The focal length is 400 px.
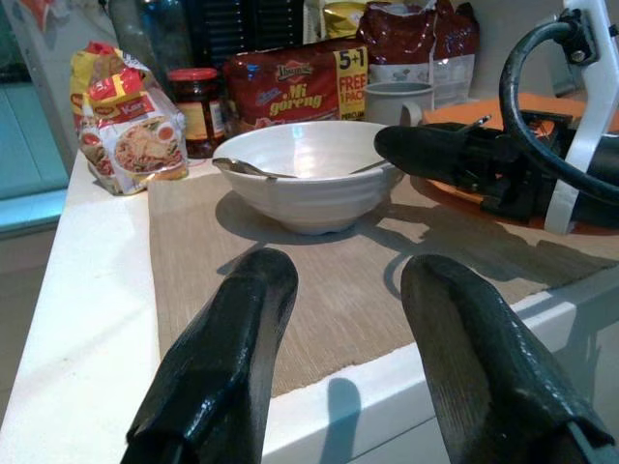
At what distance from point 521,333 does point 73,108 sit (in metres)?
0.516

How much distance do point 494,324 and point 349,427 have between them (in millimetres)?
137

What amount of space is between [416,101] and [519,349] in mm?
415

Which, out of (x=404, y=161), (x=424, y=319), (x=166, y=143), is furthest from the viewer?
(x=166, y=143)

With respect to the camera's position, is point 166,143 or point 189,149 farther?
point 189,149

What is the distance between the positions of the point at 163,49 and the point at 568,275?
52.7cm

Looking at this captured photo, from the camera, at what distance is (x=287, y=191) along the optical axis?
0.846 ft

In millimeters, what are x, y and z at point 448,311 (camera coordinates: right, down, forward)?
(27, 16, 77)

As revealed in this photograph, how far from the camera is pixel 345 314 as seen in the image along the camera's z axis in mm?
232

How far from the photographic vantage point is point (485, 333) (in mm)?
66

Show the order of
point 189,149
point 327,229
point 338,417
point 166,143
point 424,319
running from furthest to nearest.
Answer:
1. point 189,149
2. point 166,143
3. point 327,229
4. point 338,417
5. point 424,319

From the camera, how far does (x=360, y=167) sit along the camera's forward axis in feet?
1.214

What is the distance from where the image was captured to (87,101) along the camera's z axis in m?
0.385

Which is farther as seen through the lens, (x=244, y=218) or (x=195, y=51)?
(x=195, y=51)

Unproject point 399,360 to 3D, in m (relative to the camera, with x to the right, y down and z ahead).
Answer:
(0.044, 0.066, 0.200)

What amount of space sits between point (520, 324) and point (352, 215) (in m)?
0.227

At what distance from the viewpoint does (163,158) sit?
435 mm

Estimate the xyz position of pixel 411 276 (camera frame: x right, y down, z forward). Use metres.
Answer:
(0.026, 0.012, 0.103)

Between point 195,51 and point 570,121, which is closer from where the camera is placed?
point 570,121

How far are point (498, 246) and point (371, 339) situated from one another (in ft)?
0.455

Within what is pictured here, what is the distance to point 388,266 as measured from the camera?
27.3cm

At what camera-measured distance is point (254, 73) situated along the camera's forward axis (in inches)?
18.29

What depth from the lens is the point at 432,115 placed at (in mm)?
395
